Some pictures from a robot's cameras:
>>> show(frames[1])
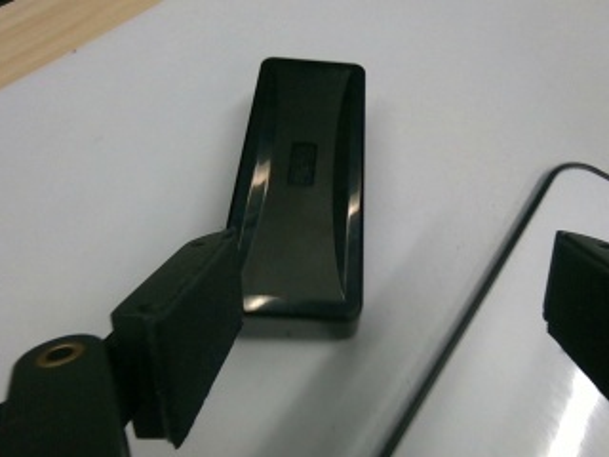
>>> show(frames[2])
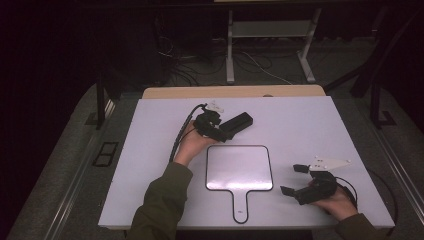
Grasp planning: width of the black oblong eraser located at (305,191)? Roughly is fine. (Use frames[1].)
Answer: My estimate is 2in.
